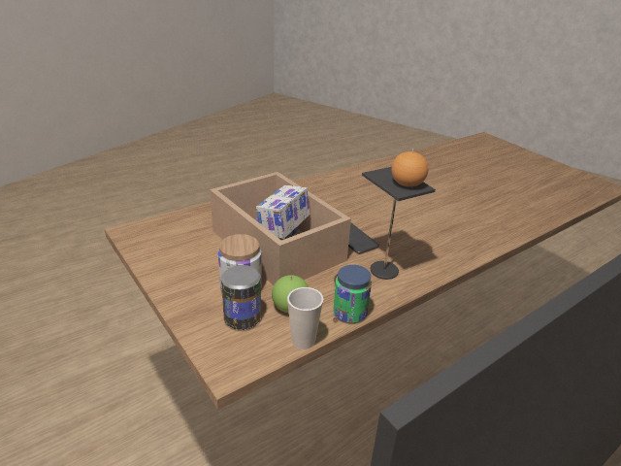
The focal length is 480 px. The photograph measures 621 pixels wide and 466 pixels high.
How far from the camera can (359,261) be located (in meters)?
1.167

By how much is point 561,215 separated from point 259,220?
0.944 metres

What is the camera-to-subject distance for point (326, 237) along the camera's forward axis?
1079mm

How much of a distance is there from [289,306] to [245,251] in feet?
0.559

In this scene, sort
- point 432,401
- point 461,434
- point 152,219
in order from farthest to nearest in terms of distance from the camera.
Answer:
point 152,219 > point 461,434 > point 432,401

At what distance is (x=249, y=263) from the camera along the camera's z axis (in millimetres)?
979

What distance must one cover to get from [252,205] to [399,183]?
1.462 ft

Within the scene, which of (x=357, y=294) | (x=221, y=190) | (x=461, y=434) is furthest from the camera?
(x=221, y=190)

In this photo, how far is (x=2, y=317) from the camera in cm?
219.5

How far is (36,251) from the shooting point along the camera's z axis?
2.622m

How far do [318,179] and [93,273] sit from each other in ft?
4.934

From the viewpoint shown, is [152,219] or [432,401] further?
[152,219]

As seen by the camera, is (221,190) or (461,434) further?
(221,190)

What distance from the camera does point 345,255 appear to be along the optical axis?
1.156 meters

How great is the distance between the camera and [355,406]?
6.038ft

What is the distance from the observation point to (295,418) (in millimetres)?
1787

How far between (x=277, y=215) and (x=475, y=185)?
0.811m

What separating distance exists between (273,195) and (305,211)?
0.293 ft

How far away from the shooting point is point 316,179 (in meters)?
1.550

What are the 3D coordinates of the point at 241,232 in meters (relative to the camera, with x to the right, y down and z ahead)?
(-0.161, -0.001, 1.126)

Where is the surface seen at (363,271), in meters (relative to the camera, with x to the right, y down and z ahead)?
(0.107, 0.078, 0.961)

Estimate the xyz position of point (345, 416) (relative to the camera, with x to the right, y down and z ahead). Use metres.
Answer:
(0.134, 0.695, 1.799)
